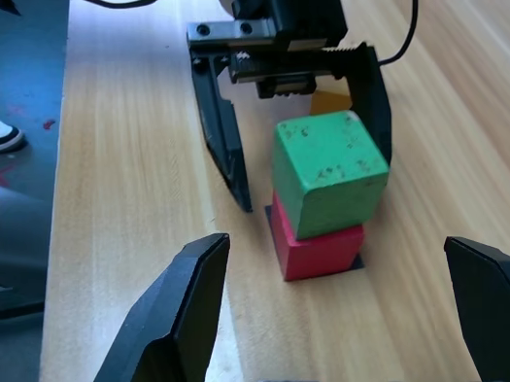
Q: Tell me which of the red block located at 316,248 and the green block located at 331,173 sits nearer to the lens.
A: In the comparison between the red block located at 316,248 and the green block located at 331,173, the closer to the camera is the green block.
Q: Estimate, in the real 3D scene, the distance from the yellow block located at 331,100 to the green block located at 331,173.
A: In the real scene, the yellow block located at 331,100 and the green block located at 331,173 are separated by 0.117 m, point to point.
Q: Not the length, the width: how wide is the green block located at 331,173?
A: The green block located at 331,173 measures 0.056 m across.
